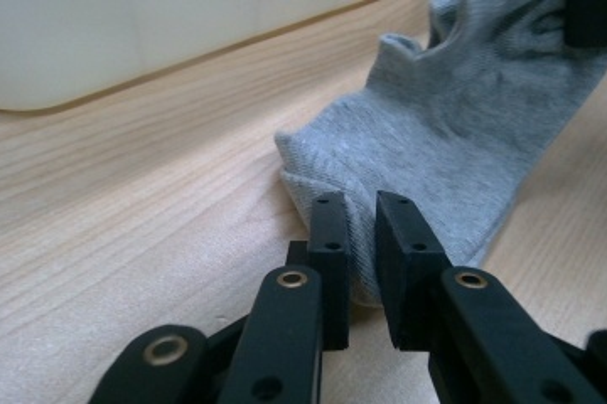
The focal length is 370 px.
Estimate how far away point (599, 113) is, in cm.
21.1
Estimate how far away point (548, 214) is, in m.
0.154
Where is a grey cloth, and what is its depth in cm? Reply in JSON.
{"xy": [439, 137], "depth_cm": 14.3}
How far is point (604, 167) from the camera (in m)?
0.182
